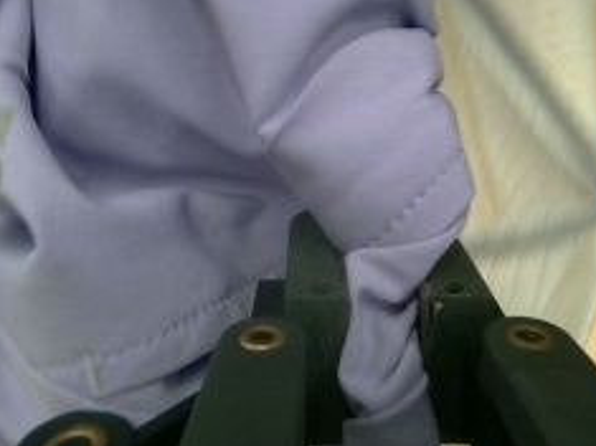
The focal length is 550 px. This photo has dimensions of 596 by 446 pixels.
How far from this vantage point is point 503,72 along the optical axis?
0.644 ft

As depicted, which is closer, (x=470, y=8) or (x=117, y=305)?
(x=117, y=305)

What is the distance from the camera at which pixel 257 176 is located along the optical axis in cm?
10.7

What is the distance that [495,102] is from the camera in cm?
19.1

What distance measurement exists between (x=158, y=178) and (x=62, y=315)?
31 millimetres

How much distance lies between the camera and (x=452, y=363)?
0.253 ft

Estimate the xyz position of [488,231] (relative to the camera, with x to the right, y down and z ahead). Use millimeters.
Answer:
(57, 3, 165)

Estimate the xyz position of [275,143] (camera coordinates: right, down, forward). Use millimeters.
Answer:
(-3, -12, 81)

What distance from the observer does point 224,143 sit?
10.2 centimetres

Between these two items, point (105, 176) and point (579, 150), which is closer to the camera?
point (105, 176)

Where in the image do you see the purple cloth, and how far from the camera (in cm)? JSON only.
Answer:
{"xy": [158, 140], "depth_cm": 10.5}

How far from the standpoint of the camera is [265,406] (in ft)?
0.196

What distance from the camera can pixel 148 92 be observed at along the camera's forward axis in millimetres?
98

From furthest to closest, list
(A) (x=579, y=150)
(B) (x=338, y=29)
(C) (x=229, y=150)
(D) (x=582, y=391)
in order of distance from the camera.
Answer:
(A) (x=579, y=150) → (C) (x=229, y=150) → (B) (x=338, y=29) → (D) (x=582, y=391)

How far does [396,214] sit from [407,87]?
19 millimetres

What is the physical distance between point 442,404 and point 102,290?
2.36 inches

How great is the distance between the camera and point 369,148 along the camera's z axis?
79 mm

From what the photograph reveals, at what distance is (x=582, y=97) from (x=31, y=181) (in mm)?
180
